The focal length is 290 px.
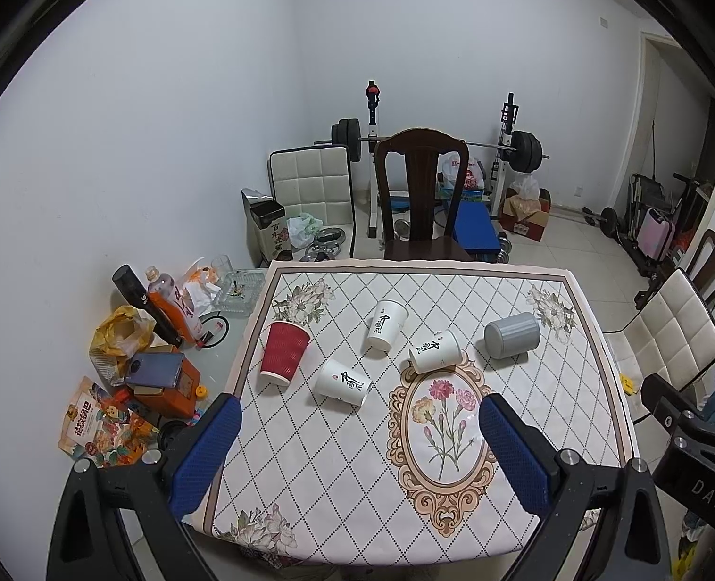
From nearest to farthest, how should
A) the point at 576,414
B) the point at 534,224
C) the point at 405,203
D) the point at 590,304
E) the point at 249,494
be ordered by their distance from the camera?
the point at 249,494, the point at 576,414, the point at 590,304, the point at 534,224, the point at 405,203

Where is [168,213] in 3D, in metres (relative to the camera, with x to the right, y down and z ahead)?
(-0.521, -0.223, 0.660)

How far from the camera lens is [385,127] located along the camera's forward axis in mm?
1974

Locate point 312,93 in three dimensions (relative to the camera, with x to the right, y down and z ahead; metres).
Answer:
(-0.334, -1.485, 1.792)

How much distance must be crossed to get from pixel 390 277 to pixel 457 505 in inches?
21.46

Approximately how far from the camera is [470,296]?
2.210 feet

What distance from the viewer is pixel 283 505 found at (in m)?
0.376

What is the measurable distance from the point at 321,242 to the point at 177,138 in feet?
2.722

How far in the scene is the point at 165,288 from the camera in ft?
1.703

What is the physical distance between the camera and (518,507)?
33.1cm

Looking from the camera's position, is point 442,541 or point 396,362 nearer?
point 442,541

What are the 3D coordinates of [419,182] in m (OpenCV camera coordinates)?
(0.275, -0.482, 1.202)

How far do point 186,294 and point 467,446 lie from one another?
2.354 ft

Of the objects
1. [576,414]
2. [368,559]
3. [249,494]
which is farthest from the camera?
[576,414]

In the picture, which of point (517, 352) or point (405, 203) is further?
point (405, 203)

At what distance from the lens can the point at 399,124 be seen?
195.2cm

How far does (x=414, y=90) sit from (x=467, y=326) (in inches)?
76.23

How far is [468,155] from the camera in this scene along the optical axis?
111.5cm

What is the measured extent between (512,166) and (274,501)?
7.590ft

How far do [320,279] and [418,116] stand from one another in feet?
5.979

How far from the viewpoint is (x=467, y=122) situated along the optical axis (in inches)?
73.86

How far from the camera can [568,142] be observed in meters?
1.792

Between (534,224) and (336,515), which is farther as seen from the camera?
(534,224)
